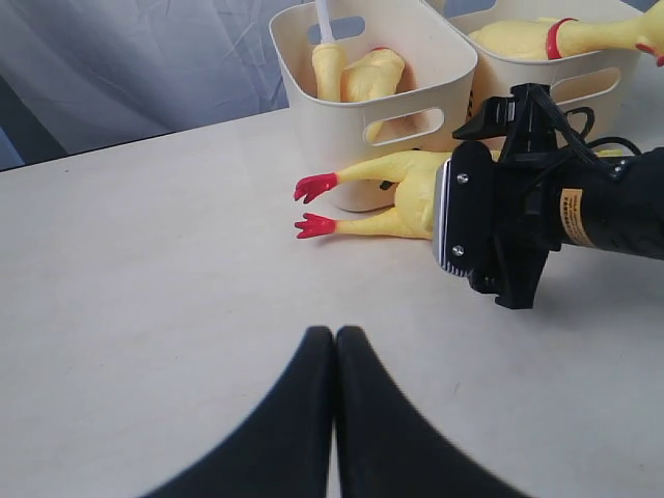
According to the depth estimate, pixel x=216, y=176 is 63.0 cm from the camera.
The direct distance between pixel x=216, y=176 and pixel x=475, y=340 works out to 36.5 cm.
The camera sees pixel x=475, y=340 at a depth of 43.1 cm.
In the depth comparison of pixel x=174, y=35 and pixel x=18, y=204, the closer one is pixel x=18, y=204.
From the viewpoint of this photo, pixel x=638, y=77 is 69.6 cm away.
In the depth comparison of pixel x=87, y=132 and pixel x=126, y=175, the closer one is pixel x=126, y=175.
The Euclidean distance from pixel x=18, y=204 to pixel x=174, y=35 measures 34.4 cm.
